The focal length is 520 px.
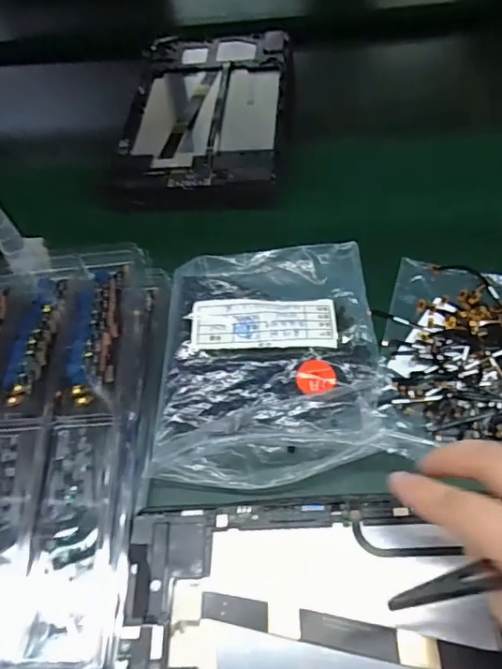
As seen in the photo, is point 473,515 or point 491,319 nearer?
point 473,515

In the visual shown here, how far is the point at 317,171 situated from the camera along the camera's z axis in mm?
453

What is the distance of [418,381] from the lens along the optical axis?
336 mm

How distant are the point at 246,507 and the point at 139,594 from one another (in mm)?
69

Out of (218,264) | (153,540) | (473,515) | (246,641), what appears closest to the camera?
(473,515)

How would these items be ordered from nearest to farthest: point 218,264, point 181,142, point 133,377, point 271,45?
point 133,377 < point 218,264 < point 181,142 < point 271,45

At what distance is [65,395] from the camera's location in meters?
0.326

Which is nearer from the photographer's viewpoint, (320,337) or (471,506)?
(471,506)

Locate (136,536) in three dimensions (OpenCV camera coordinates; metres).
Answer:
(-0.062, 0.108, 0.281)

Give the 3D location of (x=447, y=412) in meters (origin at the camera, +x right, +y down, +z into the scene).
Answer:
(0.121, 0.048, 0.323)

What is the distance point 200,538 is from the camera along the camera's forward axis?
277 mm

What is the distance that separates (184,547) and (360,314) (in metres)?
0.189

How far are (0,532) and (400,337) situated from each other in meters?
0.271

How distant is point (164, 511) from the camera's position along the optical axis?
0.288m

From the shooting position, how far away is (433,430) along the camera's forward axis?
0.320 metres

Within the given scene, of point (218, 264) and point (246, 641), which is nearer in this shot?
point (246, 641)

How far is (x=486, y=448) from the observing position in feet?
0.711

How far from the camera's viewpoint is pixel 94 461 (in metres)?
0.302

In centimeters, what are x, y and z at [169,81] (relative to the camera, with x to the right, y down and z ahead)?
(-8.4, -25.8, 53.4)

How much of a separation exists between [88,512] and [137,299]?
151 millimetres

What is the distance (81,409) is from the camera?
1.056 feet

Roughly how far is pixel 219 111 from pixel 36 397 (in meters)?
0.320

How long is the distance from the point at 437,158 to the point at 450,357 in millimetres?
234
